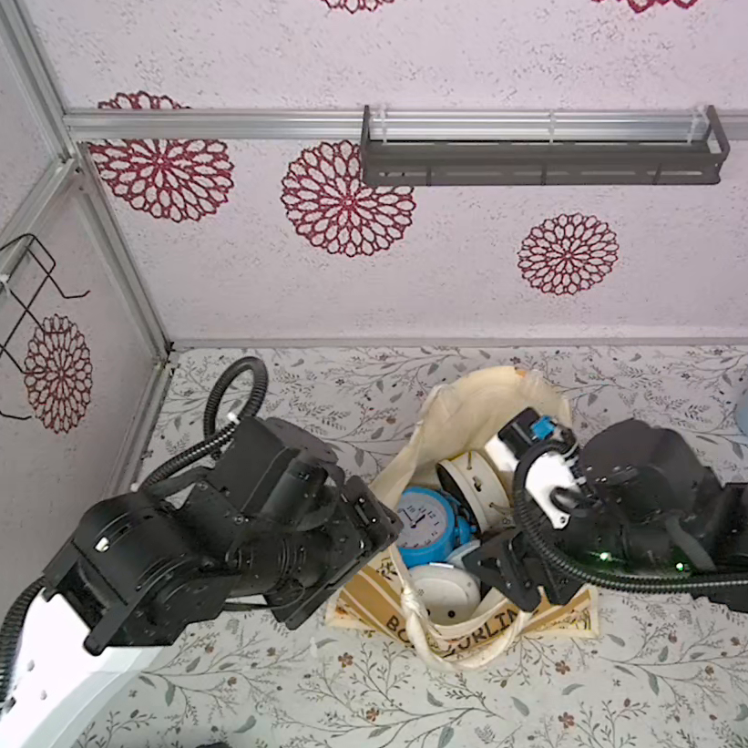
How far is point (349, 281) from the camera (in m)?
1.175
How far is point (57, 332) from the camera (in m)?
0.969
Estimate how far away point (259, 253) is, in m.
1.129
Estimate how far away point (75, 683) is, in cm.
37.0
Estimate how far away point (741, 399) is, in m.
1.147
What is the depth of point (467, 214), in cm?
107.6
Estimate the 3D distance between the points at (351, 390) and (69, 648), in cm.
81.7
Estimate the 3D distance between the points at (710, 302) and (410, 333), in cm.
54.5
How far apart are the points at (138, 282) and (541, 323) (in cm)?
70.9
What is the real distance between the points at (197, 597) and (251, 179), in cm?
78.9
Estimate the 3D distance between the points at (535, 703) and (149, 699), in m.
0.481
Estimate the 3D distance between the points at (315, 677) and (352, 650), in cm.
5.5
